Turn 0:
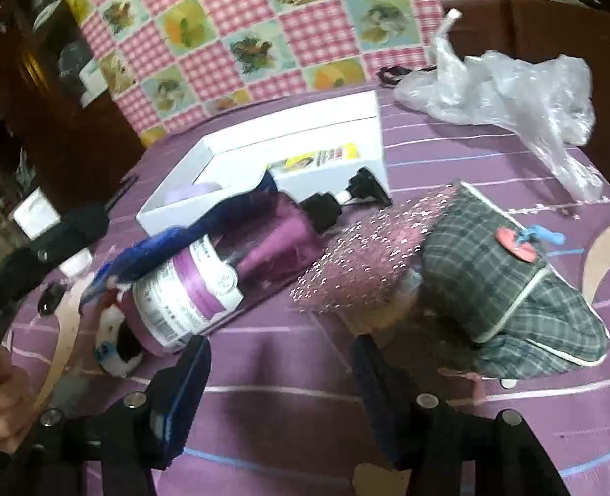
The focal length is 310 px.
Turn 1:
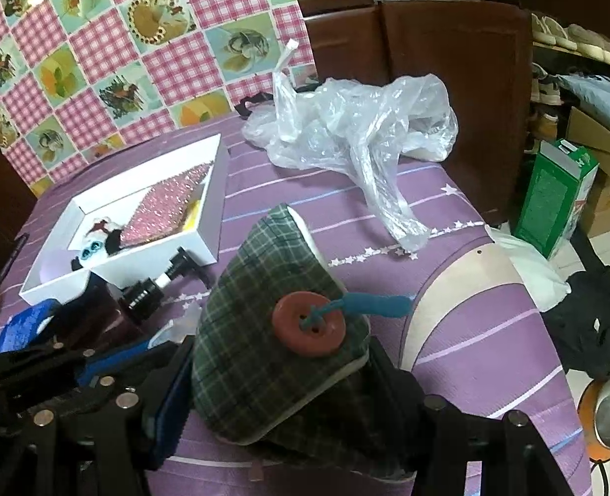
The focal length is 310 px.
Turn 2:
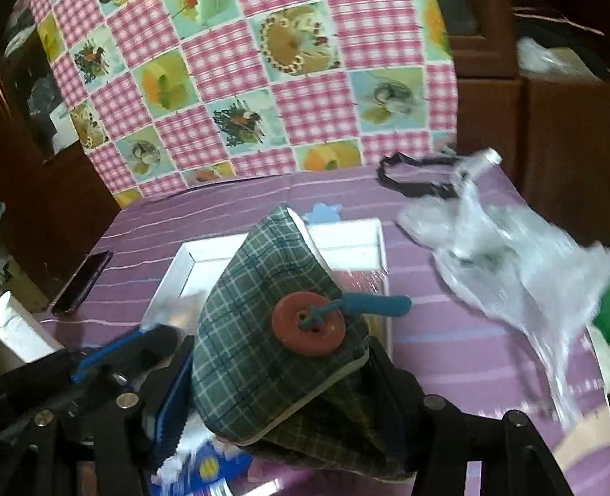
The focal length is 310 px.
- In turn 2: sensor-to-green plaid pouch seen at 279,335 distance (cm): 9.1
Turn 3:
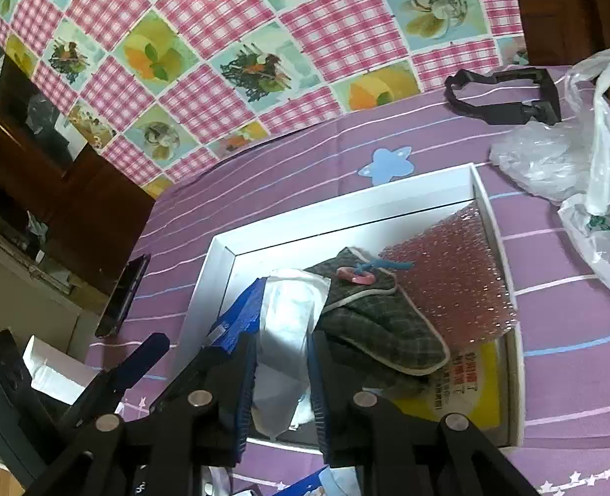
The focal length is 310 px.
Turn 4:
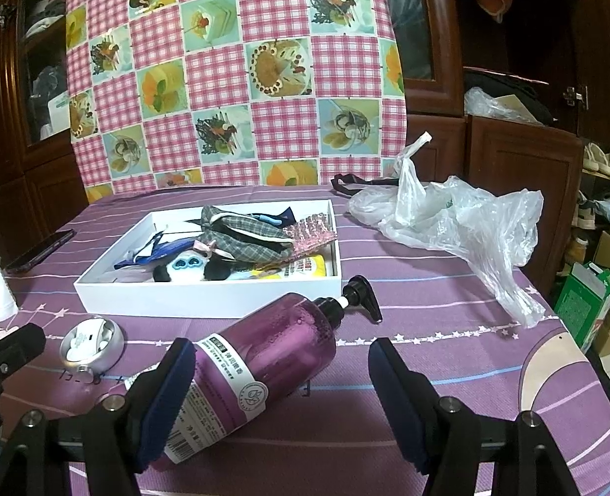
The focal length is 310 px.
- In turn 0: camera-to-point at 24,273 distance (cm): 8.5
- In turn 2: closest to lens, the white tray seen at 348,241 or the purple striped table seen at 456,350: purple striped table
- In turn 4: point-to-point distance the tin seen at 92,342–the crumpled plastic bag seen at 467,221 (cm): 35.0
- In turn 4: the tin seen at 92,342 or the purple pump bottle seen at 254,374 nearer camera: purple pump bottle
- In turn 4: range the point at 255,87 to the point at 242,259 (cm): 40.0
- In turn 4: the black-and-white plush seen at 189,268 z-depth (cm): 25.8
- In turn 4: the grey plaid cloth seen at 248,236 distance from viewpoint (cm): 27.5
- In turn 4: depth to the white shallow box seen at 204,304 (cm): 24.6
